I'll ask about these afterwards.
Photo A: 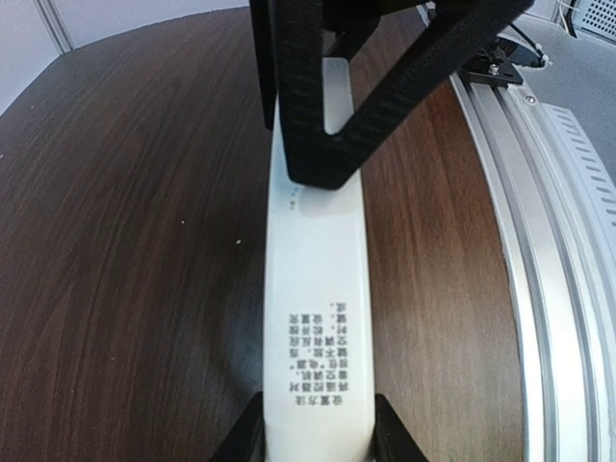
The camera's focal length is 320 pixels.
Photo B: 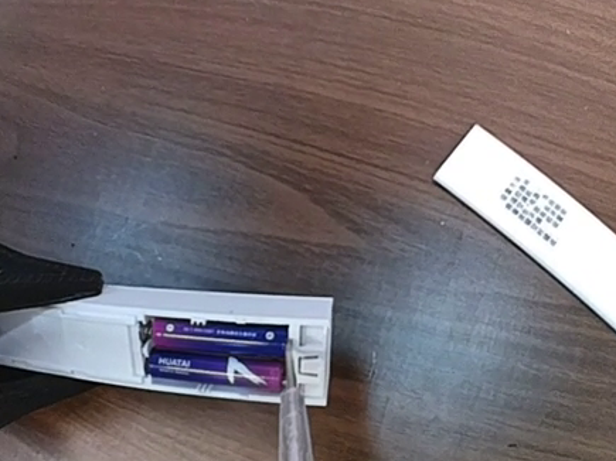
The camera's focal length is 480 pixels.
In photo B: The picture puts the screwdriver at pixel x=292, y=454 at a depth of 9.3 centimetres.
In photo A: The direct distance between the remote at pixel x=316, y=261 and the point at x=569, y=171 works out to 23.5 centimetres.
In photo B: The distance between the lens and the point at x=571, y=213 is 15.8 centimetres.
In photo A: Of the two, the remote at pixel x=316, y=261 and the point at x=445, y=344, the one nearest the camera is the remote at pixel x=316, y=261.
